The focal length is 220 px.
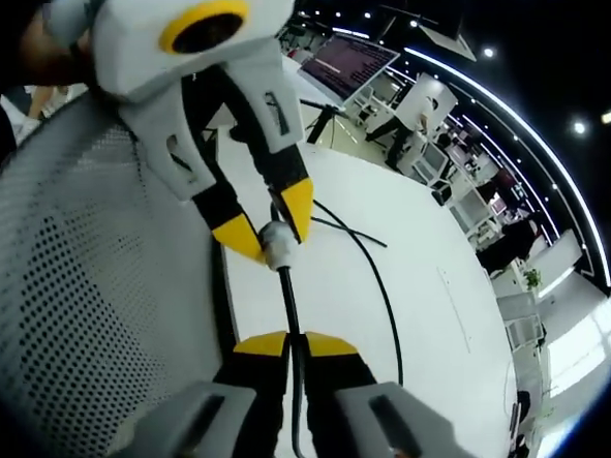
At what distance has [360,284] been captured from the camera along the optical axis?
1.218 ft

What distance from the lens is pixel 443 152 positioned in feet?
7.956

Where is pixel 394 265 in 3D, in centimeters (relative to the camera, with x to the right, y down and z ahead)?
(20.0, 8.0, 45.8)

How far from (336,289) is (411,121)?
3.895 metres

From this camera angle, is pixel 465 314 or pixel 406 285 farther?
pixel 465 314

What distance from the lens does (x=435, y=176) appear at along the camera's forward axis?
254.5 centimetres

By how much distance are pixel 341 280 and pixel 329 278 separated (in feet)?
0.082

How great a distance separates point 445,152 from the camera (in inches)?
95.40

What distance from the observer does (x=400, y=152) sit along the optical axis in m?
3.596

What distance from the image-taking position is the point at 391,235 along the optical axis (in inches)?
20.82

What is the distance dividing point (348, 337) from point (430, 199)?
91.1 centimetres

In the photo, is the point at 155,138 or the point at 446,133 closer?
the point at 155,138

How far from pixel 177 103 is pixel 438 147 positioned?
3261mm

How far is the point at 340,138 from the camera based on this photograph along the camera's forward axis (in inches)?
131.73

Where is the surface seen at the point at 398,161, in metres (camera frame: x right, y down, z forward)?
(1.684, -1.221, 3.565)

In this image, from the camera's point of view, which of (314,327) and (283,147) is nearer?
(283,147)

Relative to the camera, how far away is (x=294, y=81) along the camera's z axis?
0.552 m

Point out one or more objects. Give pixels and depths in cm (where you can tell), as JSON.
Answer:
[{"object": "cable", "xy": [285, 296]}, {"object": "gland", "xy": [277, 241], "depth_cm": 13.6}]
